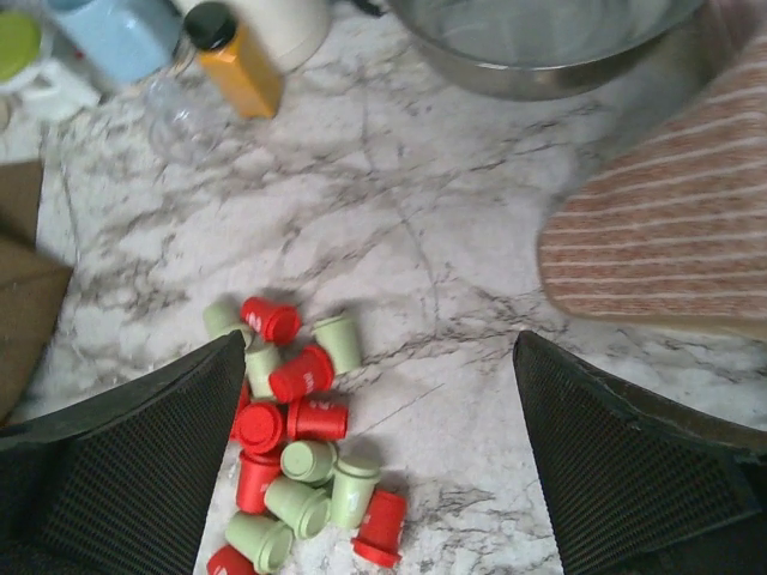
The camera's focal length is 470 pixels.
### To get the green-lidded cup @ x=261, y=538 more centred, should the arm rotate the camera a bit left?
Yes.

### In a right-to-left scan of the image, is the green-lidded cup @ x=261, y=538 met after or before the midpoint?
After.

